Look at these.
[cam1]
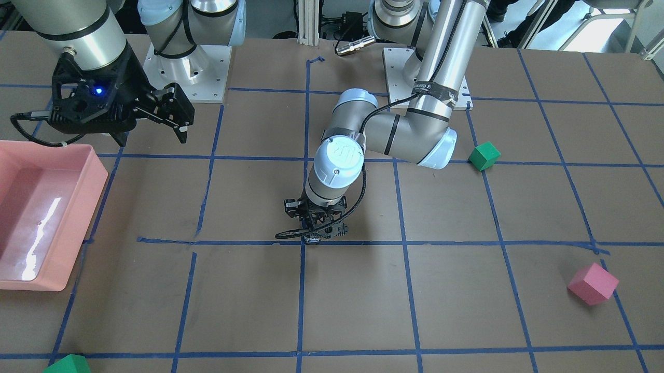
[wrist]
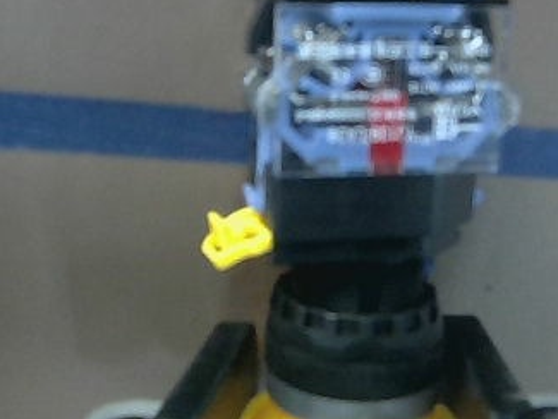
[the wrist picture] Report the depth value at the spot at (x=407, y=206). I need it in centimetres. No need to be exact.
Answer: 12 cm
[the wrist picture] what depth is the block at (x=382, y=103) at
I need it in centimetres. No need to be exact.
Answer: 11 cm
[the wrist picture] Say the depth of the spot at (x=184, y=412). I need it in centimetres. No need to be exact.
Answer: 12 cm
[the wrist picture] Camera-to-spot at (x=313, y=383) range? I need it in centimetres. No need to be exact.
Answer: 12 cm
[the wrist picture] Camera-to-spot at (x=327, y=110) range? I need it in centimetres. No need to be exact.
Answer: 11 cm
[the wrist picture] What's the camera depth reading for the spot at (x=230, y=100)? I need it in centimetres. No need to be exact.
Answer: 14 cm
